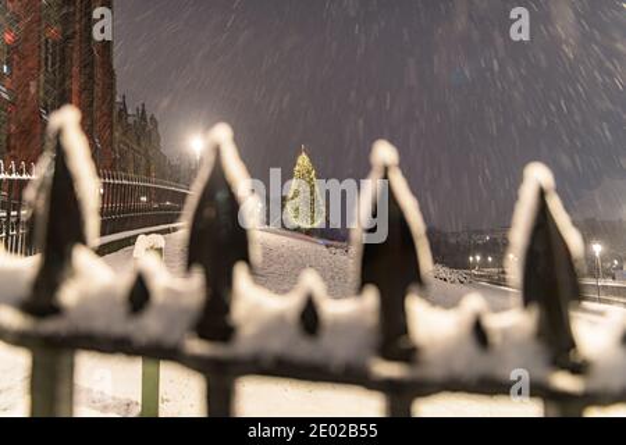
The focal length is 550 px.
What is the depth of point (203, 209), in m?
0.50
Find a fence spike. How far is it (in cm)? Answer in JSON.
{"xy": [395, 253], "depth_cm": 49.1}
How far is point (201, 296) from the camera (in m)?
0.50
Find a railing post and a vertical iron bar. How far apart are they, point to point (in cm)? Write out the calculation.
Railing post: pixel (57, 260), depth ≈ 51.2 cm
Vertical iron bar: pixel (52, 383), depth ≈ 50.9 cm
Offset across the image ≈ 11.3 cm
Depth offset = 51.2 - 50.9 = 0.3 cm
Straight-line distance = √(offset across the image² + depth offset²) = √(11.3² + 0.3²) = 11.3 cm
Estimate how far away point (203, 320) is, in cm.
49.5
